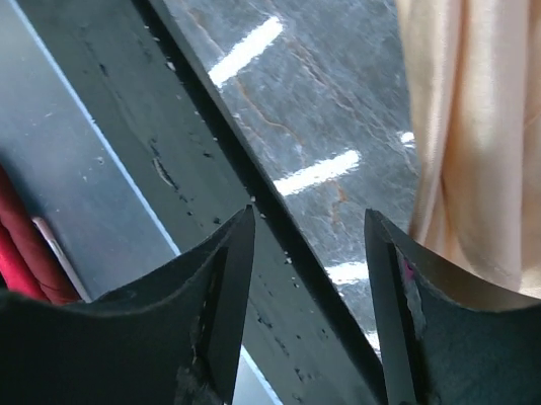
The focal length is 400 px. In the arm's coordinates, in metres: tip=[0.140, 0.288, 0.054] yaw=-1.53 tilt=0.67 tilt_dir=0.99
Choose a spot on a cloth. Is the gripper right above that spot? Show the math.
Cloth: pixel (520, 10)
Going straight down, the gripper lands at: (362, 169)
Error right in the picture ≈ 0.052 m
Error up in the picture ≈ 0.074 m
Picture right, in the arm's axes = (cos(yaw), sin(yaw)) = (cos(-1.53), sin(-1.53)) = (0.041, -0.999)
Picture up, in the arm's axes = (-sin(yaw), cos(yaw)) = (0.999, 0.041)
Move = error right × picture right + error up × picture up = 0.052 × (0.041, -0.999) + 0.074 × (0.999, 0.041) = (0.076, -0.049) m
New position = tip + move = (0.140, 0.288) + (0.076, -0.049) = (0.216, 0.239) m
Distance to move = √(0.076² + (-0.049)²) = 0.090 m
Lined up (within 0.02 m)? 0.090 ≥ 0.02, so no
